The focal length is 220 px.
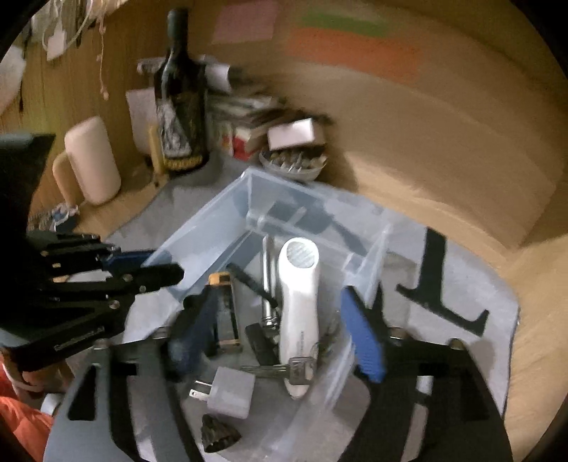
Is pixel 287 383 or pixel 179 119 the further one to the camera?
pixel 179 119

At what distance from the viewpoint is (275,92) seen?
341 mm

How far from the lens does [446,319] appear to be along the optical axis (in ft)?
0.66

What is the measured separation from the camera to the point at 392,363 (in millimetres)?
60

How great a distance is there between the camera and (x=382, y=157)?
1.046ft

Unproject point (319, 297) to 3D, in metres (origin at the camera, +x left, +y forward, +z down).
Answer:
(-0.043, 0.223, 0.066)

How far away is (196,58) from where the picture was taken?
0.21 meters

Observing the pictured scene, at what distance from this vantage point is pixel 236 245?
25.9cm

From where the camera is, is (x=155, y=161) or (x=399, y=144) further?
(x=155, y=161)

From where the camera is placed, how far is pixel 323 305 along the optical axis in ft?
0.71

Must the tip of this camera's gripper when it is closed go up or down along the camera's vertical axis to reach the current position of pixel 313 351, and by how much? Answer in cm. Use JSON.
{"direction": "down", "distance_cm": 6.0}

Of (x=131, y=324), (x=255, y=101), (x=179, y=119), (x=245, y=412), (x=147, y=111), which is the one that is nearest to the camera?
(x=245, y=412)

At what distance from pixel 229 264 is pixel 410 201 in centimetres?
31.8

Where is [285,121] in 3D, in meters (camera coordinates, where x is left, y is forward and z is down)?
(-0.010, 0.290, -0.167)

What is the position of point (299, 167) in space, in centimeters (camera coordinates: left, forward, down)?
(-3.2, 31.6, -10.1)

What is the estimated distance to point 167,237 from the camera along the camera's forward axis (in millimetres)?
259

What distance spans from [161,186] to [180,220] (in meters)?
0.12

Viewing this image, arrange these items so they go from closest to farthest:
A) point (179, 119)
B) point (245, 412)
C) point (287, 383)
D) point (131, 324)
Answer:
point (245, 412), point (287, 383), point (131, 324), point (179, 119)

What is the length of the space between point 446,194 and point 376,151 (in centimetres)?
14.4

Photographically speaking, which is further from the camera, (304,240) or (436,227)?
(436,227)

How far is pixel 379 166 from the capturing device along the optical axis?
33.2 centimetres

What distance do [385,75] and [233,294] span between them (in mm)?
357

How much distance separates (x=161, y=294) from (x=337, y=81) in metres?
0.38

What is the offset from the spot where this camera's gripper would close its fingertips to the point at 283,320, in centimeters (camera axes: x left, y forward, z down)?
(-0.3, 5.0, 3.7)

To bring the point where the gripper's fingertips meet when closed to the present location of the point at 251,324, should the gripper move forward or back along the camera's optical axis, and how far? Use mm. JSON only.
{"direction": "forward", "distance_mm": 62}

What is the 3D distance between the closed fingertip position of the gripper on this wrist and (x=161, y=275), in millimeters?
85

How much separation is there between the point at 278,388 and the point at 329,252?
160 millimetres
